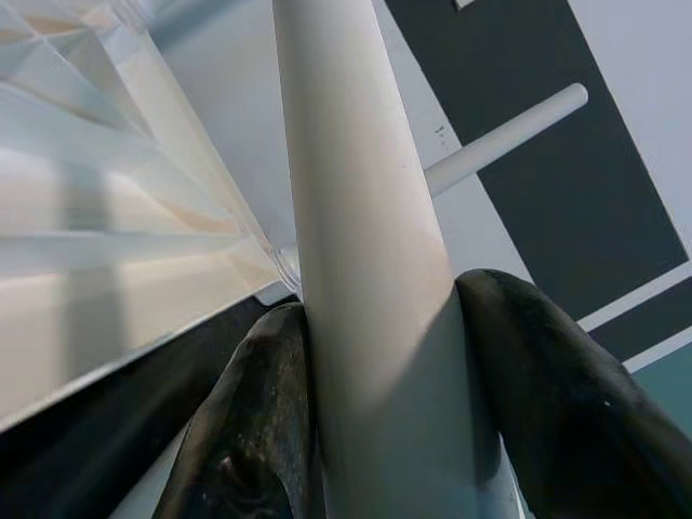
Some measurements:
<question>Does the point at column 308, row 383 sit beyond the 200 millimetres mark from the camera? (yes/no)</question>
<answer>no</answer>
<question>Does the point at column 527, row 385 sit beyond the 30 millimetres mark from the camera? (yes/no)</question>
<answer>yes</answer>
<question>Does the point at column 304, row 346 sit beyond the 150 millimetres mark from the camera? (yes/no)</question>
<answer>no</answer>
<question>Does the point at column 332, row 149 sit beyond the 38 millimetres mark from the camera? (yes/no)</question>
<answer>yes</answer>
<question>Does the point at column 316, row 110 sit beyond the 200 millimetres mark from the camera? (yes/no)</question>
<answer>no</answer>
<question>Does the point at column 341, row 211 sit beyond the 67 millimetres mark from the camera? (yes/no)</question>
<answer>yes</answer>
